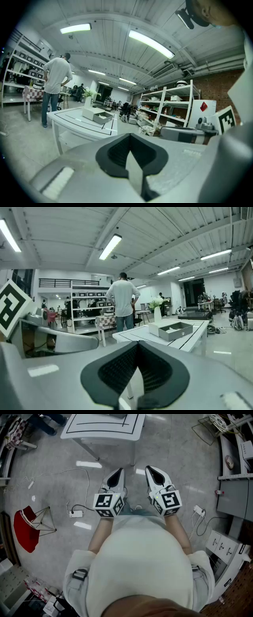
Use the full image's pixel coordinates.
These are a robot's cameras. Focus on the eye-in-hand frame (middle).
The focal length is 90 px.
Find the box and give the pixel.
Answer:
(170, 330)

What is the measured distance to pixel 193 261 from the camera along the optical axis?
297.6 cm

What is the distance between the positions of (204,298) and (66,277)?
845.5 cm

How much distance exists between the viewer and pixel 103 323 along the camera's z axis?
6.926 ft

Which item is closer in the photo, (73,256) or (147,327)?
(147,327)

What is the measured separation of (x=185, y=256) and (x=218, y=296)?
302.8 cm

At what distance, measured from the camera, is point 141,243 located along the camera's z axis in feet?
7.201

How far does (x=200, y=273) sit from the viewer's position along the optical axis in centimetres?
369.7

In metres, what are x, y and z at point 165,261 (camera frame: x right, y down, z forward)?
(1.729, -2.070, 3.407)

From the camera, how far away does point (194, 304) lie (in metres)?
4.370

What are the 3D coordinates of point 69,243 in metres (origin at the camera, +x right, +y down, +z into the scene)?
(-1.653, -1.732, 1.894)

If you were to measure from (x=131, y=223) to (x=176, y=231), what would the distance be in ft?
3.885

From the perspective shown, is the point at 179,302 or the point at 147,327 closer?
the point at 147,327

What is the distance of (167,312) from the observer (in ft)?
16.590

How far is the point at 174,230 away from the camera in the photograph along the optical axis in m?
1.558

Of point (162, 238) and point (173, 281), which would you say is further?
point (173, 281)

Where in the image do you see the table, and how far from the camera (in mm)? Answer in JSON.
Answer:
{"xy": [143, 336], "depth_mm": 659}

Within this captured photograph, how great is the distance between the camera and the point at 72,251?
7.641ft

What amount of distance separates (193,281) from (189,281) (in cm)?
28.5
